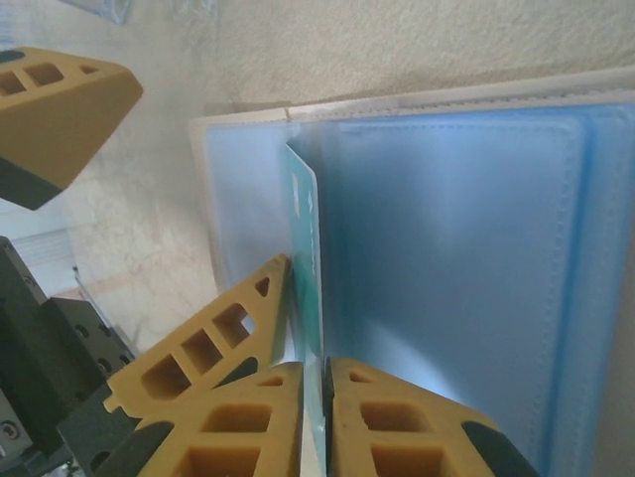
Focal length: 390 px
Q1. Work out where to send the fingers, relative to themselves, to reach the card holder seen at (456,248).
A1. 30 millimetres to the right, 32 millimetres up, 6 millimetres forward.

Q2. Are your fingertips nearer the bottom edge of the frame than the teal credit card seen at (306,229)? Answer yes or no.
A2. Yes.

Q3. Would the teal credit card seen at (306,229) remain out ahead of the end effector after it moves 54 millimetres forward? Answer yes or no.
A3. No.

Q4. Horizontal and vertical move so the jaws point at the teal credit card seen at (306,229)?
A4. 4 millimetres to the left, 25 millimetres up.

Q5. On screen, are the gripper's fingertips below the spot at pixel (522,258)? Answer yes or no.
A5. Yes.

